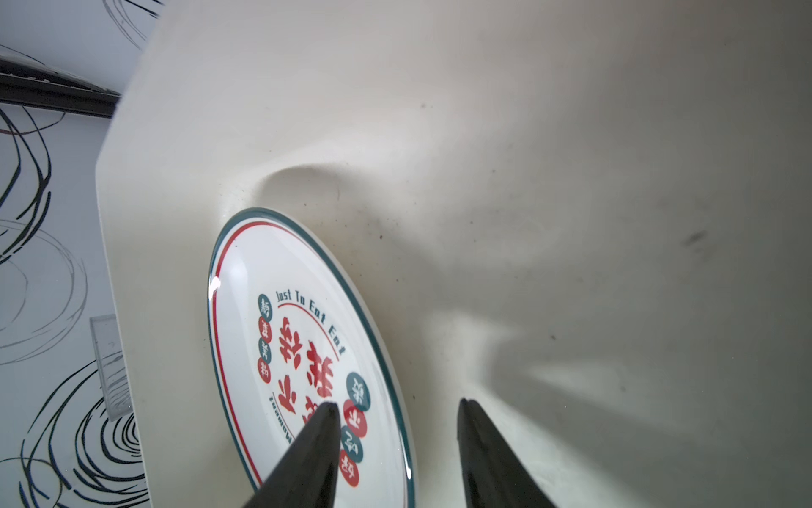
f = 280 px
(1) Distance the end effector must still advance to come level with the top plate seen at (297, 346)? I need it in inches. Roughly is fine. Format: JSON
Solution: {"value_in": 3}
(2) Identify whether the top plate is left or right of the gripper in the image. Format: JSON
Solution: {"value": "left"}
